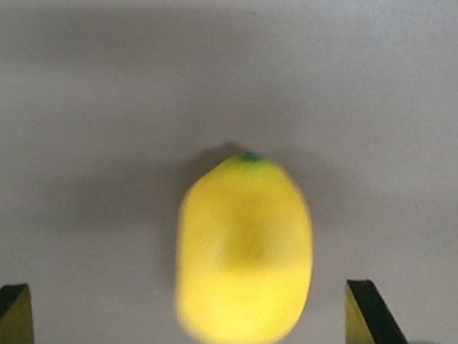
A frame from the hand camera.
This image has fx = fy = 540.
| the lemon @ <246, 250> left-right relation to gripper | right |
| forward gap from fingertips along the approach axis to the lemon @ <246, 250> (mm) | 40 |
